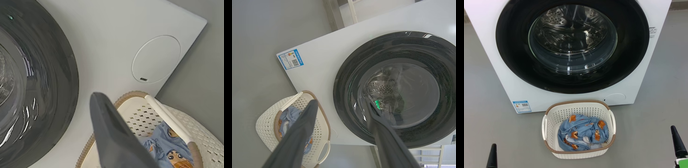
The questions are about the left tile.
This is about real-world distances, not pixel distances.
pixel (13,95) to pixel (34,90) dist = 0.062 m
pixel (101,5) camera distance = 0.417 m
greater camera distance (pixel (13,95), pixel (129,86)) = pixel (129,86)
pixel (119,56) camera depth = 0.490 m
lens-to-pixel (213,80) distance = 0.530 m
